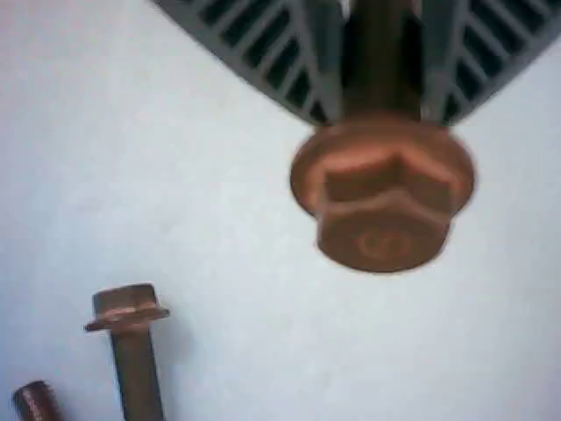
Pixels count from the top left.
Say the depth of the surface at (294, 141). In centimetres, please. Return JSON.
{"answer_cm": 24.1}
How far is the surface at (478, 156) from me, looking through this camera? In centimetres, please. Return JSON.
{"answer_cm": 22.9}
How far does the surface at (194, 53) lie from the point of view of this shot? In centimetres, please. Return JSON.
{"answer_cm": 23.9}
